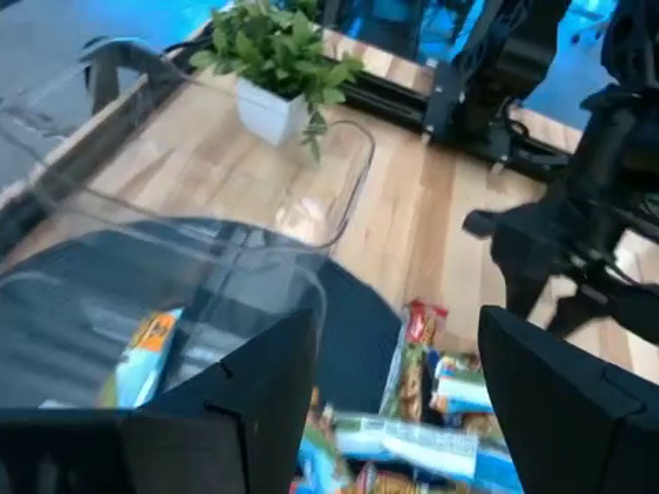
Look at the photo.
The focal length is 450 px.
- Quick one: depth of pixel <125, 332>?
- About 347 mm.
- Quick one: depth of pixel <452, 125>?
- About 602 mm.
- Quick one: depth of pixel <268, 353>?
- About 80 mm.
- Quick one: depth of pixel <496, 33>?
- About 510 mm.
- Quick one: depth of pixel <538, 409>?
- About 74 mm.
